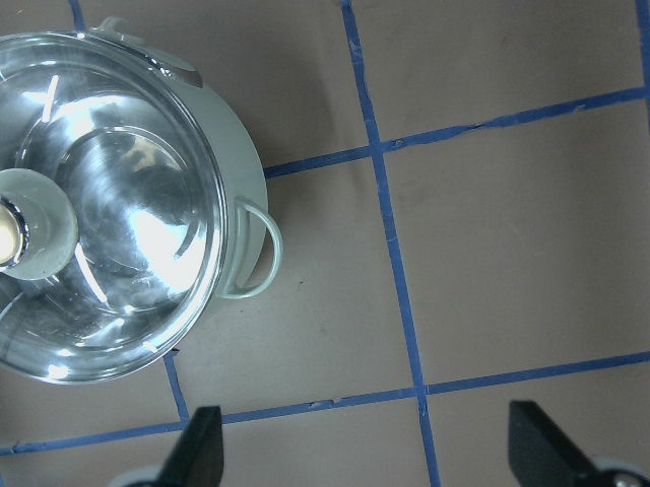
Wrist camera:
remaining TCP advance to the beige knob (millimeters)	106
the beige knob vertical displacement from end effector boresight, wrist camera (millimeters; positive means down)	-58
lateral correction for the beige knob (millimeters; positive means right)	-188
